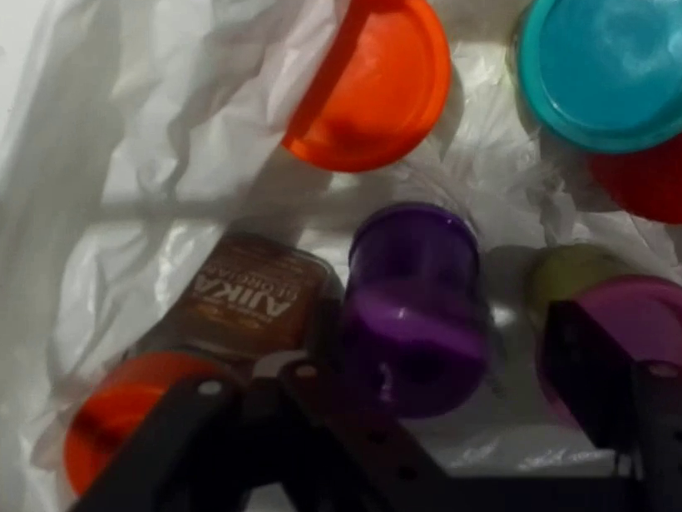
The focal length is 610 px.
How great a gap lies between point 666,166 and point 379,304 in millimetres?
91

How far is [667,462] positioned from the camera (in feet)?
0.30

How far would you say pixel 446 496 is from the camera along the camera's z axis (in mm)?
82

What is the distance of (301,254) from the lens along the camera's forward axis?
0.721 feet

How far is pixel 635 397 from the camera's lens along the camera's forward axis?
4.48 inches

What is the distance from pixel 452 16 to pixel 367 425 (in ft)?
0.48

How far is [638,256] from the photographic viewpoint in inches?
8.42

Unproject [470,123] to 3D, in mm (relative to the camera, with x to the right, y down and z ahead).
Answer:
(43, -44, 201)

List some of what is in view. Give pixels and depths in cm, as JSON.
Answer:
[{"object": "purple tub", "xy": [414, 306], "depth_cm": 15.7}]

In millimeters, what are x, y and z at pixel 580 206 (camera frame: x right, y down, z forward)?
(82, -17, 209)

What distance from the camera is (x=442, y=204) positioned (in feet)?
0.69

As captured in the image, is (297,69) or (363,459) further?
(297,69)

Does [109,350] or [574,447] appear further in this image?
[574,447]

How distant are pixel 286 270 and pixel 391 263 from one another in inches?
1.57

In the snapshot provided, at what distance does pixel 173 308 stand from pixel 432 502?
3.87 inches

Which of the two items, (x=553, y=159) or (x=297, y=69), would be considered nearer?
(x=297, y=69)

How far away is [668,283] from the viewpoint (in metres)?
0.17

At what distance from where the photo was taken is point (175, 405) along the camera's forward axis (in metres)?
0.11
